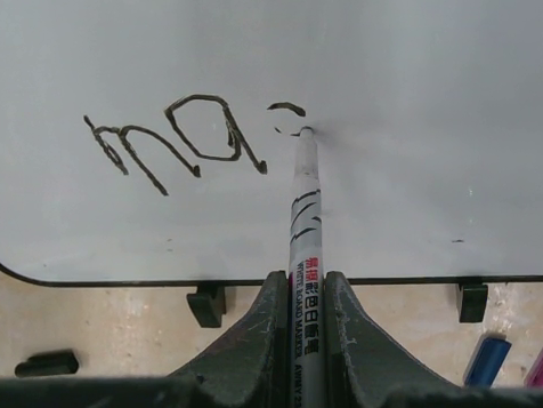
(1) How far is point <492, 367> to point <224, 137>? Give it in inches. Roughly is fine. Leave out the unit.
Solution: 8
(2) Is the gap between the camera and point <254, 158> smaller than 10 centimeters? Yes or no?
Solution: No.
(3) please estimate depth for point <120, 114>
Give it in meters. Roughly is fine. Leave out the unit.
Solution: 0.19
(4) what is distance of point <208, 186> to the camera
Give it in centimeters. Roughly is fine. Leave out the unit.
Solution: 22
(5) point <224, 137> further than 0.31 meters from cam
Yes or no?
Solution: No.
